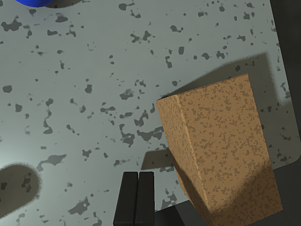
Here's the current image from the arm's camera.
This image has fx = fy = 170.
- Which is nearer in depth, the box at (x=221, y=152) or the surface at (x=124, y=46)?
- the box at (x=221, y=152)
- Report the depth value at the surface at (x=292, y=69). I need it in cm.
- 87.1 centimeters
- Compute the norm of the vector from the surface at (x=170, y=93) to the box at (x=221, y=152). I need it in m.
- 0.071 meters
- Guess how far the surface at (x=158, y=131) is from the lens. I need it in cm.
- 14.2 centimeters
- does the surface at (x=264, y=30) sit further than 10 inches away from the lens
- no
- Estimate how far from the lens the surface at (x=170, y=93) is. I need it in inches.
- 5.6 inches
